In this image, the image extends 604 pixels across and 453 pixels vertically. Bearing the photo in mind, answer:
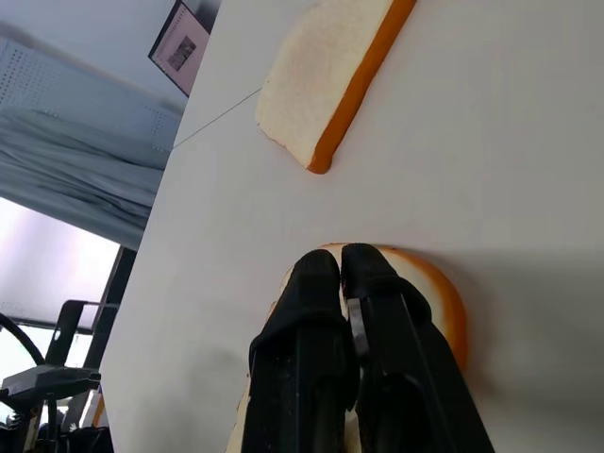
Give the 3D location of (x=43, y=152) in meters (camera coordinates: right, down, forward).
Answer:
(-0.783, -0.231, 1.135)

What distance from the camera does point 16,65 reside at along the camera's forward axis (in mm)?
1103

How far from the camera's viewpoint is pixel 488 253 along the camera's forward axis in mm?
117

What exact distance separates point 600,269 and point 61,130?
4.537ft

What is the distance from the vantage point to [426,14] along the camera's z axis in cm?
18.2

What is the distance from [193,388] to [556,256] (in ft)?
0.815

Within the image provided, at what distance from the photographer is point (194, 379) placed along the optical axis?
0.273m

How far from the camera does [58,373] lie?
9.55 inches

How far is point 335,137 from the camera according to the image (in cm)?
20.6

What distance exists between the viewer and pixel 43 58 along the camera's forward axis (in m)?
1.130

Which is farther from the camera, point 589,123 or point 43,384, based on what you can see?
point 43,384

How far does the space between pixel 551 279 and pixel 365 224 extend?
0.268ft

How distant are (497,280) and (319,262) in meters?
0.064

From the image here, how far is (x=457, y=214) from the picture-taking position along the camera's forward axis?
0.132 meters

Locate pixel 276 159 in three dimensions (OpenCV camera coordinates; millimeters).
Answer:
(-16, -49, 272)

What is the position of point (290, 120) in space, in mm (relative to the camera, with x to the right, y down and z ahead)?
(-5, -70, 243)

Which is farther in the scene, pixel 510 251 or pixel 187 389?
pixel 187 389

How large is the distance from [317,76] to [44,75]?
1.263 meters

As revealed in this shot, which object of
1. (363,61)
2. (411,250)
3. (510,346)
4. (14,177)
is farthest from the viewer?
(14,177)

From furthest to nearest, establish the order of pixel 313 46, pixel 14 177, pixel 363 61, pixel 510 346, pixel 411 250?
1. pixel 14 177
2. pixel 313 46
3. pixel 363 61
4. pixel 411 250
5. pixel 510 346

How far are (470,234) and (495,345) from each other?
37mm

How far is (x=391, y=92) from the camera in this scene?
0.610ft
